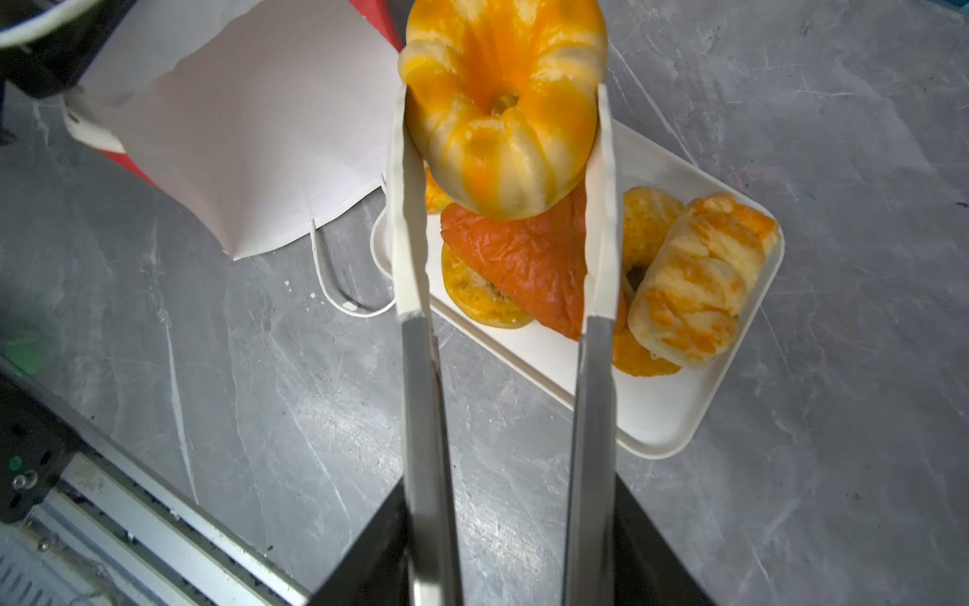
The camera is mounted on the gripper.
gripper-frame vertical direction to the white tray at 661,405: down
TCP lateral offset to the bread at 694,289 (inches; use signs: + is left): -4.5
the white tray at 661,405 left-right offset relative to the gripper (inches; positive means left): -5.0
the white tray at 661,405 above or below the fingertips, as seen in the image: above
